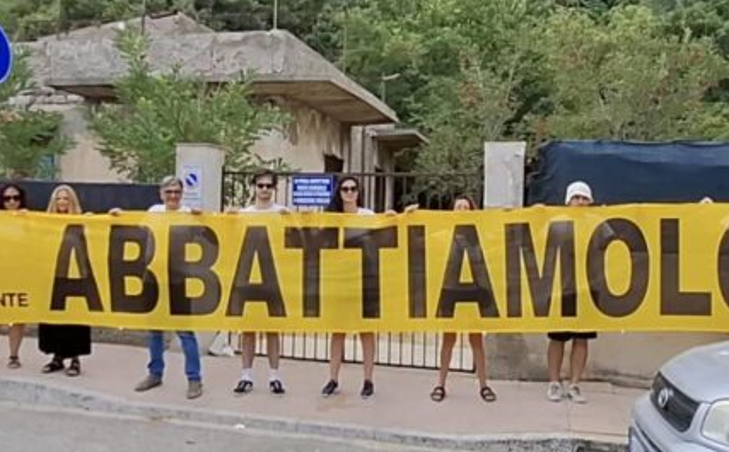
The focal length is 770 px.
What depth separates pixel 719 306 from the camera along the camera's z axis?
239 inches

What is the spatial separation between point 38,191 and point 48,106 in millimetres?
6377

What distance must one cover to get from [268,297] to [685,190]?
3718 mm

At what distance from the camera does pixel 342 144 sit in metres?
18.7

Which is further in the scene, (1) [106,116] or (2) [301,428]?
(1) [106,116]

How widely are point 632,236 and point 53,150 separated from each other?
9.40 meters

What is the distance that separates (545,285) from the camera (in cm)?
622

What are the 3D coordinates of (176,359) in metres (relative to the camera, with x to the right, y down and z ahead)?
(-1.85, 1.31, 7.50)

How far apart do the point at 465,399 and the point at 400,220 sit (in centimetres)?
156

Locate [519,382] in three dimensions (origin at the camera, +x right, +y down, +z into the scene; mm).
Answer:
(1376, 1394, 6855)

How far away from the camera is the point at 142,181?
1034 cm

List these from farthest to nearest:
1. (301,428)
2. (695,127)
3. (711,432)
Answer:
(695,127), (301,428), (711,432)

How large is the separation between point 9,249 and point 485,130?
13234 mm

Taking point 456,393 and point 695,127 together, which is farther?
point 695,127

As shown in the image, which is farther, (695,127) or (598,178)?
(695,127)

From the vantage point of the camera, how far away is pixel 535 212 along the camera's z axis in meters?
6.27

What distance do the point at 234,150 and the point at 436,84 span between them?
44.1 ft

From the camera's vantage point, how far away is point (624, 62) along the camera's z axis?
624 inches

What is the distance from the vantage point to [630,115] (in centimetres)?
1514

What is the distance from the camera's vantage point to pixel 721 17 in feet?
70.4

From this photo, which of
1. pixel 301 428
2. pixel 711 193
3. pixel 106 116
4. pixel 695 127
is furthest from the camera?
pixel 695 127

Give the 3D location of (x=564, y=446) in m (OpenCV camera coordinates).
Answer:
(1.36, 1.50, 5.29)

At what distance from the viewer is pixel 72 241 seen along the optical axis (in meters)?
6.83
